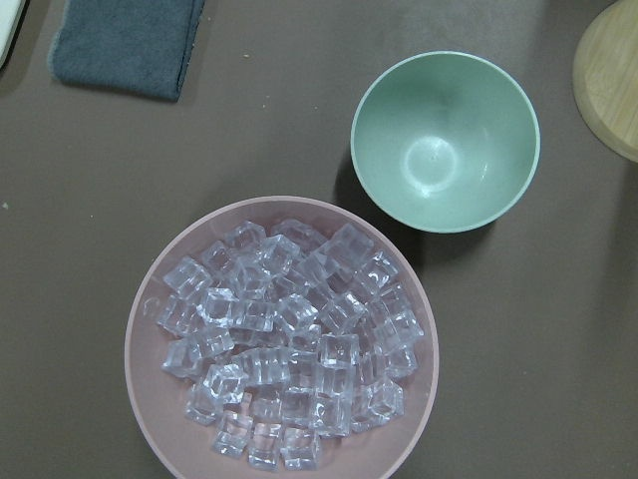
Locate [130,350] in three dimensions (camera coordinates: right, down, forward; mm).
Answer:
(-123, 73, 299)

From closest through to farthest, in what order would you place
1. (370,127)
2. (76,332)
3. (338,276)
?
(338,276), (370,127), (76,332)

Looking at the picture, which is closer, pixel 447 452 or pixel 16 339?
pixel 447 452

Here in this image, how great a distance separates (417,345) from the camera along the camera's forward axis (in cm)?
30.1

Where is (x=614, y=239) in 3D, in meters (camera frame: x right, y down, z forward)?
(0.237, 0.001, 0.371)

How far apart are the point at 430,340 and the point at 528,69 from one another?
0.26 metres

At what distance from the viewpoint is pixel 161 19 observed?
411mm

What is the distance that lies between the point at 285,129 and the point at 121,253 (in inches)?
7.11

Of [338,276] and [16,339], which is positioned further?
[16,339]

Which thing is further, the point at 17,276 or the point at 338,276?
the point at 17,276

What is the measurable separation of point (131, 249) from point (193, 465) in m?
0.19

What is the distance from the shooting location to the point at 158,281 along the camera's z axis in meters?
0.31

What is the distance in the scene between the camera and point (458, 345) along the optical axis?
372 mm

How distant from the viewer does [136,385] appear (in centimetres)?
30.0

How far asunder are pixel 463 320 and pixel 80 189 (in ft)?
1.15

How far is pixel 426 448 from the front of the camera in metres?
0.37

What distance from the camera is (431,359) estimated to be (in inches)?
11.33

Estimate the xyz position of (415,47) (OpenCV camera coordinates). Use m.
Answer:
(0.083, -0.166, 0.401)

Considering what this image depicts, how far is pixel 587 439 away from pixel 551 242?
0.508ft

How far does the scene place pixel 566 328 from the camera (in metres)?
0.37

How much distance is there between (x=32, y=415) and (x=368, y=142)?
1.202 ft

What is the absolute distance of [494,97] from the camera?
13.74 inches

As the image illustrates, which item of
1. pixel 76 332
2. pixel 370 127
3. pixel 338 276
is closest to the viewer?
pixel 338 276
